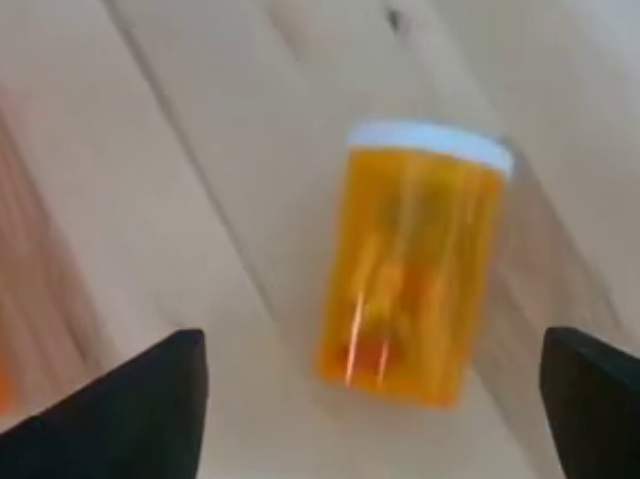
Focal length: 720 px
Which border of the frame, right or left, lies furthest from the pill bottle seen at x=427, y=168? Answer in JSON.
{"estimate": "left"}
Once the photo is flipped left to right, which side of the frame holds the pill bottle seen at x=427, y=168, left or right? Answer in JSON.
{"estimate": "left"}
